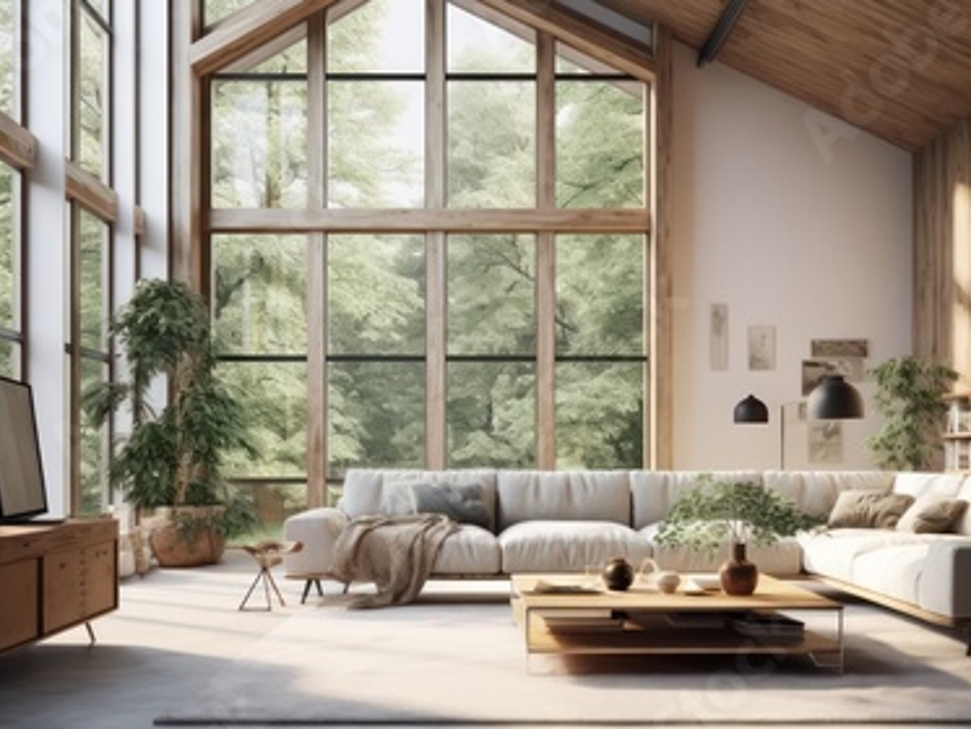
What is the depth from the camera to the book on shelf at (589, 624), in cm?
665.6
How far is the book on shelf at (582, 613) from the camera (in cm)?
696.3
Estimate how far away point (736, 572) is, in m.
6.785
